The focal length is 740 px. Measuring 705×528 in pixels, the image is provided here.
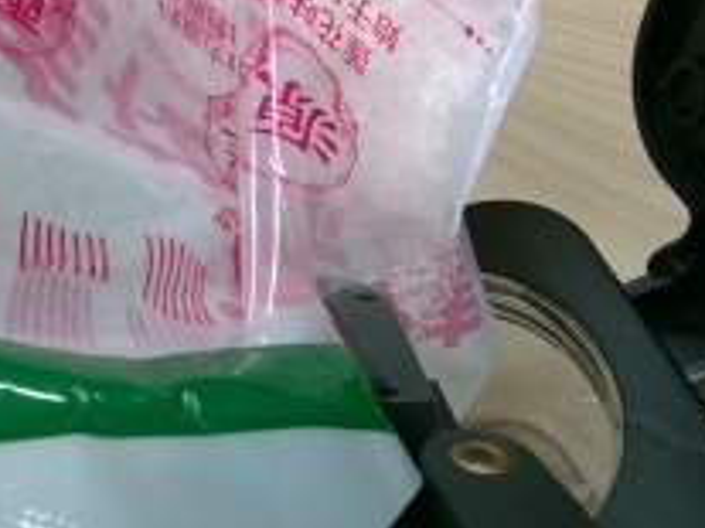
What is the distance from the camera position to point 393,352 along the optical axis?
0.091 metres

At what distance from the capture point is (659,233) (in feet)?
0.744

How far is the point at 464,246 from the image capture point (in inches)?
4.64

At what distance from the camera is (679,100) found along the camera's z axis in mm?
121

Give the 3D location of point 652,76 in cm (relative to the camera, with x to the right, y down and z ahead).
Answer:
(4.6, -2.9, 12.4)

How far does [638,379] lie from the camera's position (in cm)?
11.3

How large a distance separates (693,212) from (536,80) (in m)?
0.173

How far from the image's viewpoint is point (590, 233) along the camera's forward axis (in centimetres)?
23.2

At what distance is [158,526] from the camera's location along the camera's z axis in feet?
0.193

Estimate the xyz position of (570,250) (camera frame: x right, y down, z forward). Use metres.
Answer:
(0.036, -0.002, 0.130)

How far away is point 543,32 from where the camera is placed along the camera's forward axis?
0.296 metres

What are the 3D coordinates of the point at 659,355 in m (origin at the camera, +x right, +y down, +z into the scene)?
(0.044, 0.014, 0.115)

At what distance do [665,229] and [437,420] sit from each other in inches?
6.56

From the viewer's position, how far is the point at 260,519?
2.46 inches
